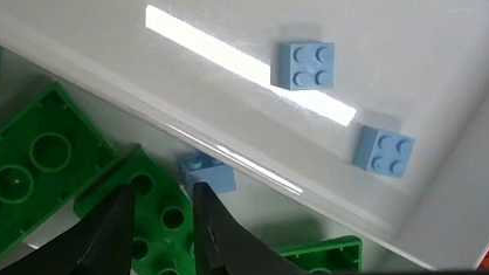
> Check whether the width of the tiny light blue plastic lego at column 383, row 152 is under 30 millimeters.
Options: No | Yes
Yes
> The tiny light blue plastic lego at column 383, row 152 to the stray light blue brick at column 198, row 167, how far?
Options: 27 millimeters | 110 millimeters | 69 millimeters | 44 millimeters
69 millimeters
